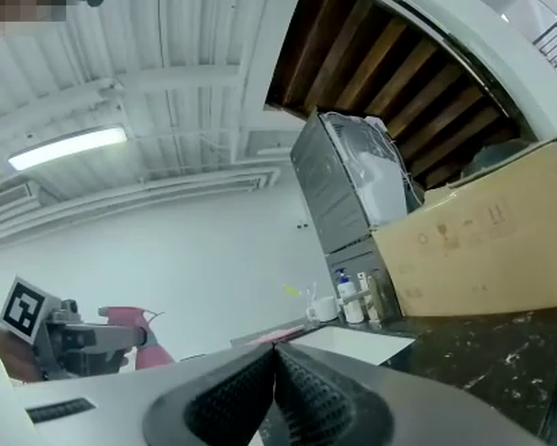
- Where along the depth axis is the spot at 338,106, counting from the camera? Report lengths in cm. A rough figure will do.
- Around 190 centimetres
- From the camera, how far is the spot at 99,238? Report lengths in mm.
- Around 2223 millimetres
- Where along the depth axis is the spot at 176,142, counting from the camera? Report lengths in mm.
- Around 2273 millimetres
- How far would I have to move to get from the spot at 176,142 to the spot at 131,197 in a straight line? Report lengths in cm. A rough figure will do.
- Around 88 centimetres
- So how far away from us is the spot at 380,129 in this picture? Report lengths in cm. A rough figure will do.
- Around 133 centimetres
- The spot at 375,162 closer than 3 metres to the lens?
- Yes
